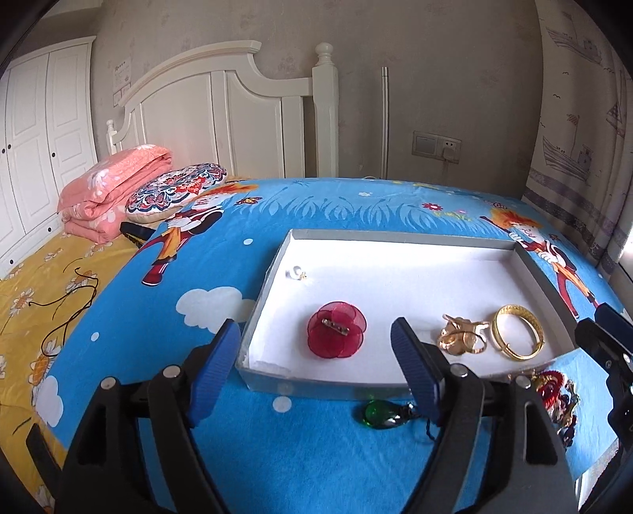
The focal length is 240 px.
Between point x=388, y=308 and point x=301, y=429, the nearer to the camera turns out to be point x=301, y=429.
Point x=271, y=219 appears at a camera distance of 0.366 metres.
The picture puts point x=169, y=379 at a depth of 0.064 metres.
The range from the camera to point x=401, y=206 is 0.398 metres.
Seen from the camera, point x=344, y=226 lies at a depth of 0.343 metres.
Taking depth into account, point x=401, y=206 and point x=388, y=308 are 0.250 metres apart.
